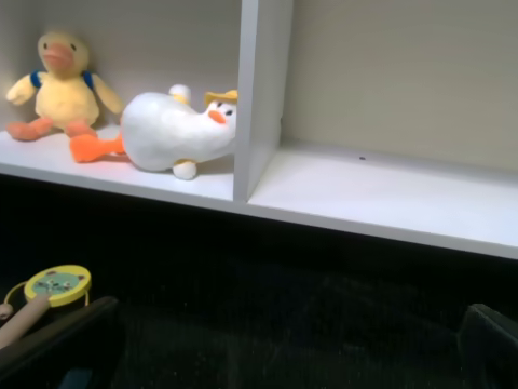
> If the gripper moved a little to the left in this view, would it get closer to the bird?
Yes
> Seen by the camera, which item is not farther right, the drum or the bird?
The drum
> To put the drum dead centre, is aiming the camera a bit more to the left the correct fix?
Yes
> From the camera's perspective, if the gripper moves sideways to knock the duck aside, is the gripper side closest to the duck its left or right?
Left
